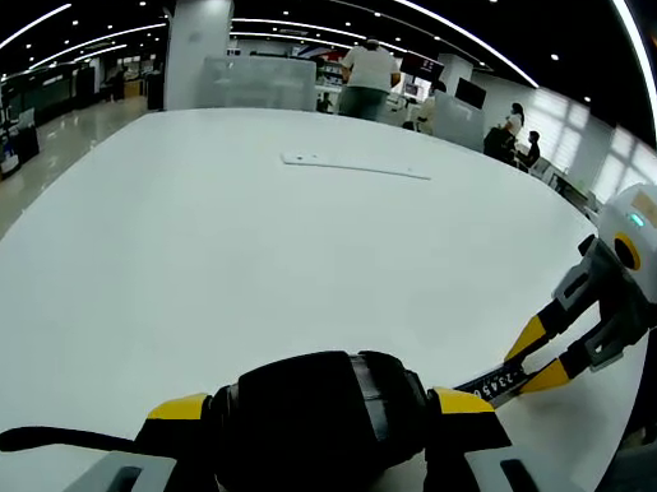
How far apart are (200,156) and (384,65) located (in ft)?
8.919

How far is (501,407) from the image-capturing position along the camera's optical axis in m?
0.145

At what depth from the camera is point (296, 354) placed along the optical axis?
0.165 metres

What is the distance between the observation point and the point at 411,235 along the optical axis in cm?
31.4

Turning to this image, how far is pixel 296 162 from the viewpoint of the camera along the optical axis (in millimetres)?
437

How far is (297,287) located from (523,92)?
7.129 metres

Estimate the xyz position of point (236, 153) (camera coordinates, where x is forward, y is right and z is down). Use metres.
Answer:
(0.435, -0.160, -0.163)

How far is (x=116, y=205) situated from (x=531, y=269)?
571 mm

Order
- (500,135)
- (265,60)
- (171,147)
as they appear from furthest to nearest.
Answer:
(500,135) → (265,60) → (171,147)

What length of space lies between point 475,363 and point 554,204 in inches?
40.46

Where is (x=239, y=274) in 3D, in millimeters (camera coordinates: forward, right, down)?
(212, -73, 23)

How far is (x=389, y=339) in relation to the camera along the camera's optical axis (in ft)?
0.614

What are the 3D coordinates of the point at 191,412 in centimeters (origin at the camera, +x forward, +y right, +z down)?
(7.4, -5.0, 5.9)

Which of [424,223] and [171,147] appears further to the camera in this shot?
[171,147]

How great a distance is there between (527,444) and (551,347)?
12.9 centimetres

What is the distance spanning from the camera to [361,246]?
0.274 metres

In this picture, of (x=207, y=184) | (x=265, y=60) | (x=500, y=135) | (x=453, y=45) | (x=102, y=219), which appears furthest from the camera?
(x=453, y=45)

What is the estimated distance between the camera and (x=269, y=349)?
163mm

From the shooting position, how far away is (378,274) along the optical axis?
24.4cm

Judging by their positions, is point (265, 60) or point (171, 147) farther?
point (265, 60)

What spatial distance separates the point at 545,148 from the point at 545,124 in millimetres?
576

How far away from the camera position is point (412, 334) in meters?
0.193
